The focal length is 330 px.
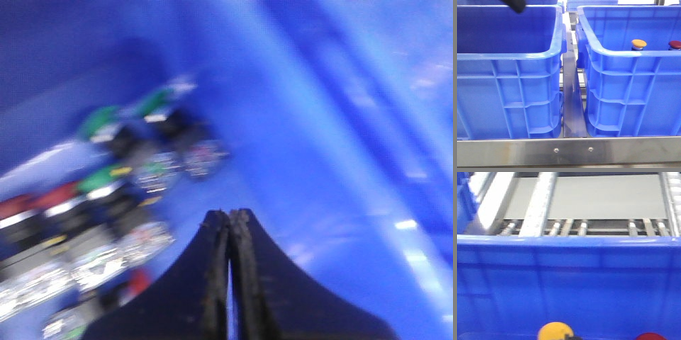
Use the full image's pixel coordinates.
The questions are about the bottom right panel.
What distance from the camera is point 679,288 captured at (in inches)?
13.64

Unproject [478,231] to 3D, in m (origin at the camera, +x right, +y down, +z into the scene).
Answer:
(-0.167, -0.045, 0.611)

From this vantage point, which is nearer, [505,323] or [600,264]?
[600,264]

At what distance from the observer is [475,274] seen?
36.6 cm

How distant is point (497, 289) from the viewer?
1.240ft

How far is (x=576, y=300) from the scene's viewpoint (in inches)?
14.75

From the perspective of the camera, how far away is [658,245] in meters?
0.317

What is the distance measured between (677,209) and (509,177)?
420 millimetres

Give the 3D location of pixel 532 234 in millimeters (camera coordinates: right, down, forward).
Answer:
(-69, -39, 622)

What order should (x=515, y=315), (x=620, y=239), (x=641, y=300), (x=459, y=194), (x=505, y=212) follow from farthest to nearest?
(x=505, y=212) → (x=459, y=194) → (x=515, y=315) → (x=641, y=300) → (x=620, y=239)

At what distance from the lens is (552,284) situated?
1.191 ft

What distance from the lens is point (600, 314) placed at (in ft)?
1.271

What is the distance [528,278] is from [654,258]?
135 mm

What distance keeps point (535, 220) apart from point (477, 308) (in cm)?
30.1

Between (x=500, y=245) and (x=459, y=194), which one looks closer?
(x=500, y=245)

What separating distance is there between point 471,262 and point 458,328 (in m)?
0.120

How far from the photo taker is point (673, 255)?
32.1cm

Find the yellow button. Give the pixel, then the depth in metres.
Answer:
[553,333], 0.342 metres
